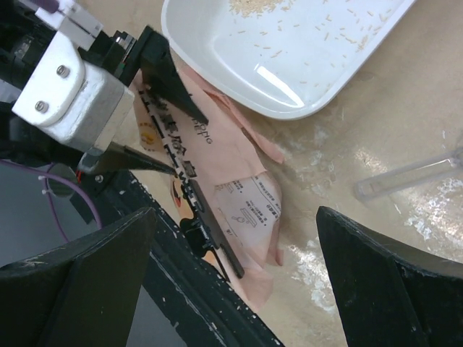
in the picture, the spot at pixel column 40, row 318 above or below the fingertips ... below
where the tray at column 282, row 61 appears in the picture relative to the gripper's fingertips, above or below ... above
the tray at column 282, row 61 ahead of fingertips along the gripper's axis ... 11.7 in
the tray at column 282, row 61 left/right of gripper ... right
